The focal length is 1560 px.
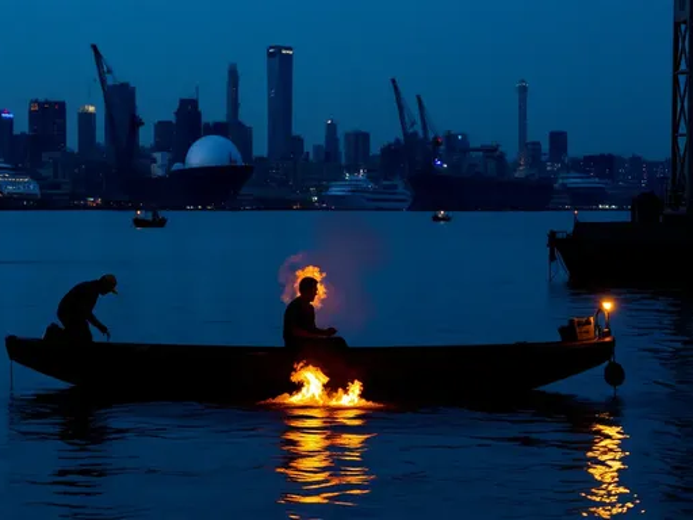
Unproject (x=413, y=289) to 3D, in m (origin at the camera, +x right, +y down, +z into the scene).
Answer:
(3.11, 1.35, 72.62)

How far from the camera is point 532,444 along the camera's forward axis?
22.8 metres

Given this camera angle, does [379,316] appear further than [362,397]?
Yes

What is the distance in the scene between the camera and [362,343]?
142 ft

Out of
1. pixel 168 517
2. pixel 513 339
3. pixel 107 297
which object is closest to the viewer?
pixel 168 517

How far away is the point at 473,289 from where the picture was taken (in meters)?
73.1

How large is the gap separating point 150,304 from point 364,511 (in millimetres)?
44144

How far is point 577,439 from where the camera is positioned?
76.8ft

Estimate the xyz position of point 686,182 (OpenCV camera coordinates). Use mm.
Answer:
(16037, -3668, 74114)

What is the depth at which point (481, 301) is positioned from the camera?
6362 cm

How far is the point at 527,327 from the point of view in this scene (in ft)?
164

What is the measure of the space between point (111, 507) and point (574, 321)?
11875 millimetres

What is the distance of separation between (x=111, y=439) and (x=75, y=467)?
251cm

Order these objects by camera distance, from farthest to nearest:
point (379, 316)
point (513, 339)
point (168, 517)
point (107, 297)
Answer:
point (107, 297), point (379, 316), point (513, 339), point (168, 517)

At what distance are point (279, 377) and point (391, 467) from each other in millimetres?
6237

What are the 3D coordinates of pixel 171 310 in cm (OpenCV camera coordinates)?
(-643, 186, 5712)

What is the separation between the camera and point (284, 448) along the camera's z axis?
73.3 ft

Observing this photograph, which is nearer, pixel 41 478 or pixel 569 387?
pixel 41 478

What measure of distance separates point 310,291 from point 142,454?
4594 millimetres

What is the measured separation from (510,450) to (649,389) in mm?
8757

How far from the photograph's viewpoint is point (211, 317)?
53.4 m

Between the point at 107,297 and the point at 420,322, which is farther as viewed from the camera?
the point at 107,297

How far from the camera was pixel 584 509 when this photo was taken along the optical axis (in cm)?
1793
